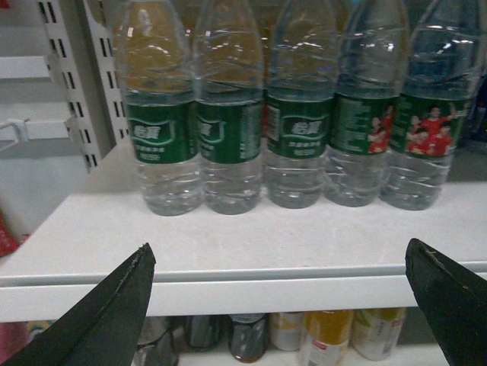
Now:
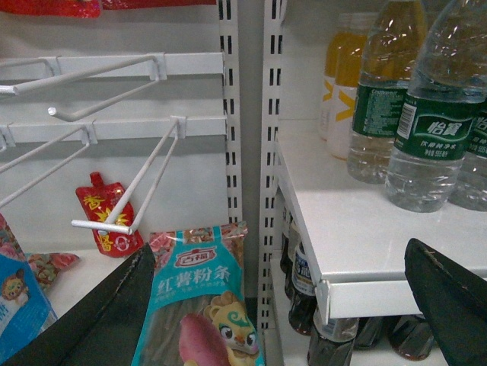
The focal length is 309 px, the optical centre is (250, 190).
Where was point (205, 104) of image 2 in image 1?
[49, 107]
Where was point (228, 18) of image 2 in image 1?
[54, 22]
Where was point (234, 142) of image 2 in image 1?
[91, 144]
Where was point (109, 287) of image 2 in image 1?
on the gripper
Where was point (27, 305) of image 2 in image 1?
out of view
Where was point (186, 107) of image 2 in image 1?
[28, 111]
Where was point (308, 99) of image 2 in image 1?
hidden
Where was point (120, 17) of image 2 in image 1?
out of view
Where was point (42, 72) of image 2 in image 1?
out of view
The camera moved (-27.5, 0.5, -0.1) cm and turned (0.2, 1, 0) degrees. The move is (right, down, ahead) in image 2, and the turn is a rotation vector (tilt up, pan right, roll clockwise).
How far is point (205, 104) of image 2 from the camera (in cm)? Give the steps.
Same point in image 1: (49, 107)
Lens distortion: small
Without the rotation = (49, 107) rotated by (-0.2, -1, 0) degrees = (41, 107)
Disparity in x = 41 - 205 = -164 px
Pixels from centre = 41 - 250 = -209 px
Depth = (focal length · move right - pixels from centre · move ahead) / disparity = (309 · (-27.5) - (-209) · (-0.1)) / (-164) = (-8497.5 - 20.9) / (-164) = -8518.4 / (-164) = 51.9 cm
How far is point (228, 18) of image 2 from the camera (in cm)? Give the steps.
Same point in image 1: (54, 22)
Lens distortion: small
Without the rotation = (54, 22) rotated by (-0.2, -1, 0) degrees = (47, 22)
Disparity in x = 47 - 228 = -181 px
Pixels from centre = 47 - 250 = -203 px
Depth = (focal length · move right - pixels from centre · move ahead) / disparity = (309 · (-27.5) - (-203) · (-0.1)) / (-181) = (-8497.5 - 20.3) / (-181) = -8517.8 / (-181) = 47.1 cm
